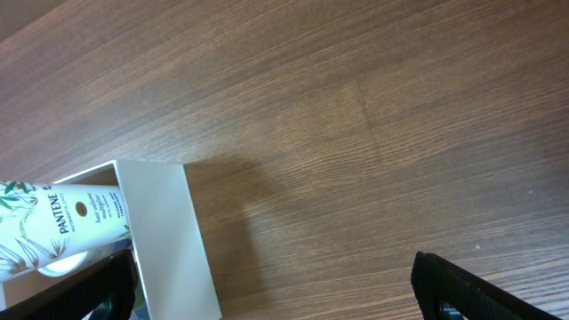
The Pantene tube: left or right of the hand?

My answer: left.

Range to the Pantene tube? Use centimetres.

I'd say 20.4 cm.

